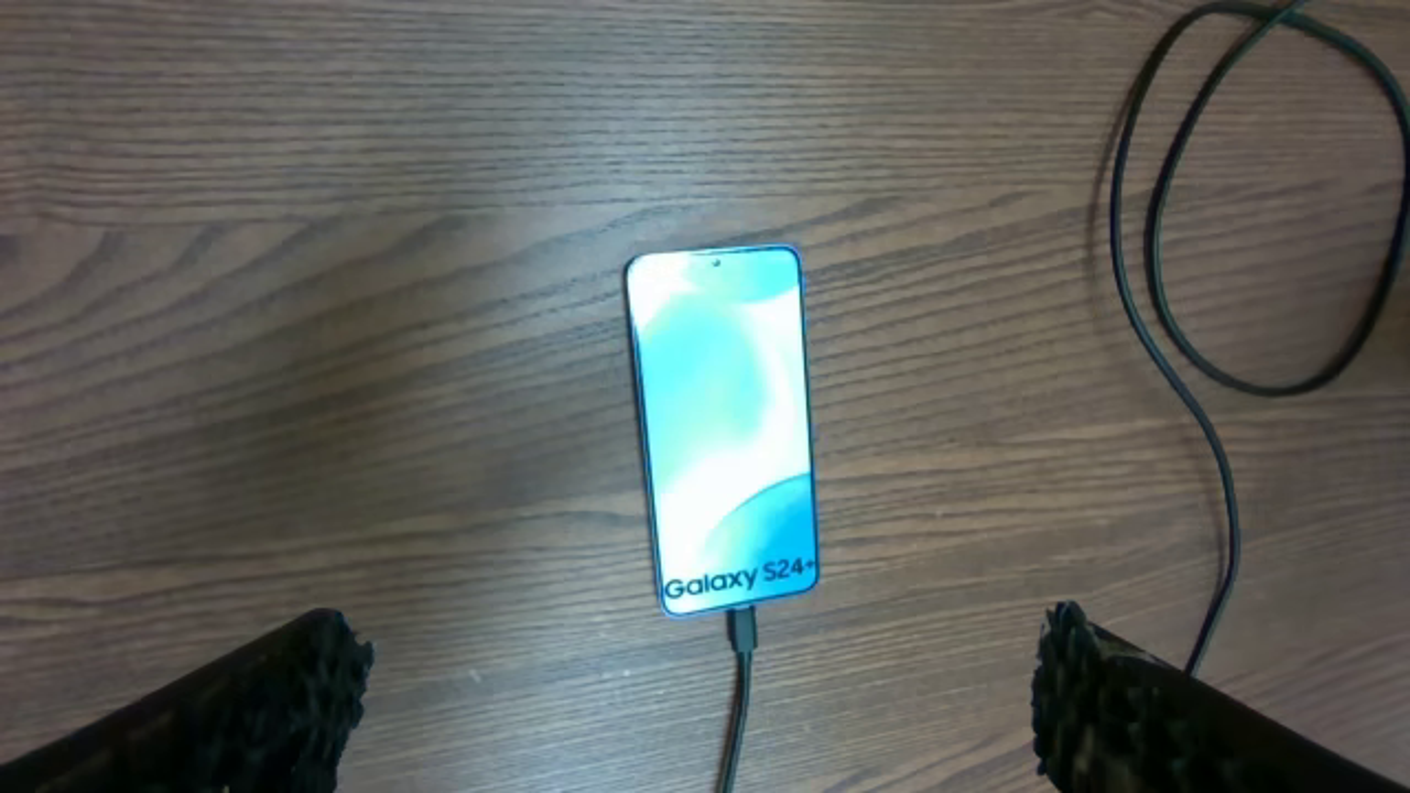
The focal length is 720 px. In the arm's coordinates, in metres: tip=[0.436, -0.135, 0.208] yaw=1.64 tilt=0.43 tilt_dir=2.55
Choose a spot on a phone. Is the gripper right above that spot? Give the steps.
Phone: pixel (712, 298)
Where the gripper would land: (566, 416)
Gap right in the image ~ 0.060 m
Gap up in the image ~ 0.049 m
Image right, in the arm's axes = (cos(yaw), sin(yaw)) = (cos(1.64), sin(1.64)) = (-0.069, 0.998)
Image up, in the arm's axes = (-sin(yaw), cos(yaw)) = (-0.998, -0.069)
Move = gap right * image right + gap up * image up = 0.060 * (-0.069, 0.998) + 0.049 * (-0.998, -0.069) = (-0.053, 0.056) m
Goal = tip + move = (0.436, -0.135) + (-0.053, 0.056) = (0.383, -0.079) m
Length of the move = sqrt((-0.053)**2 + 0.056**2) = 0.077 m
Lined up (within 0.02 m)? 0.077 >= 0.02, so no
